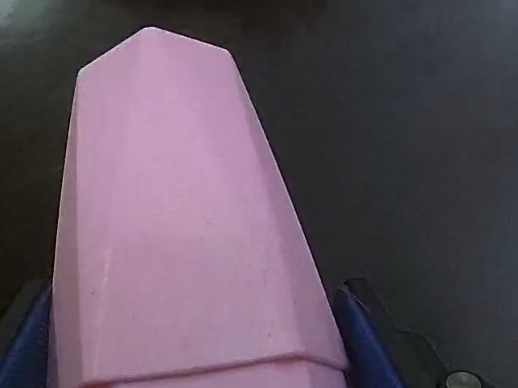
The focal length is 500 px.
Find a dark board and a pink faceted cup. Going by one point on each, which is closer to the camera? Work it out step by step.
Dark board: at (497, 107), depth: about 14.4 cm
Pink faceted cup: at (177, 268), depth: about 10.0 cm
Depths: 10.0 < 14.4
Answer: pink faceted cup
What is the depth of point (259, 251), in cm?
10.2
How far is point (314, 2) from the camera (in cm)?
17.7
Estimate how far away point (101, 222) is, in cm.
10.9
